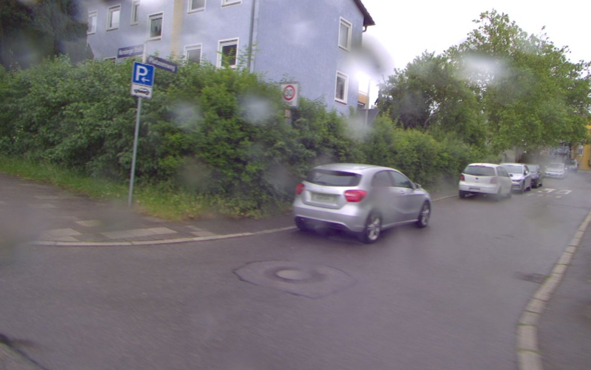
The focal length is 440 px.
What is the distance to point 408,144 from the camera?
54.7 feet

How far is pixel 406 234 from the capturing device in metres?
9.78

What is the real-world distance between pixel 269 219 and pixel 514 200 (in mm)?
12548

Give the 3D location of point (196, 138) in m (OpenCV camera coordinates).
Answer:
(-2.07, -0.95, 9.41)

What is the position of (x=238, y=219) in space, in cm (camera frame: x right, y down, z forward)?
(-122, 72, 970)

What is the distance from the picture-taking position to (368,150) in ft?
46.4

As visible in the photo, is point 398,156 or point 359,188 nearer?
point 359,188

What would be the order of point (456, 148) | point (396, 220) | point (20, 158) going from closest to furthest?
point (396, 220) → point (20, 158) → point (456, 148)

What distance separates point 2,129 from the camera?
1420 cm

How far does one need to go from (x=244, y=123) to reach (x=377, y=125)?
6.90 meters

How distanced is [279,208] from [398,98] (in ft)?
58.4

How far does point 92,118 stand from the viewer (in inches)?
398

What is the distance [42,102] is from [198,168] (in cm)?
586

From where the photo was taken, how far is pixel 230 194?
10.1 meters

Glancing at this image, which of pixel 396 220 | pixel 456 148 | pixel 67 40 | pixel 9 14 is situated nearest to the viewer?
pixel 396 220

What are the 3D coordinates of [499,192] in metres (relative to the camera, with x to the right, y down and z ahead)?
(8.18, 0.32, 16.95)

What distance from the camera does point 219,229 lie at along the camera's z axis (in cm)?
863

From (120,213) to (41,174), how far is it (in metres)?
4.17

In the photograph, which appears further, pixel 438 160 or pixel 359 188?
pixel 438 160

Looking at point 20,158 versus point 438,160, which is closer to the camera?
point 20,158

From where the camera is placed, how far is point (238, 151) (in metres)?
9.57

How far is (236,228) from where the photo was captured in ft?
29.3

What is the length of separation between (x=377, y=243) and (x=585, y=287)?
11.9 feet
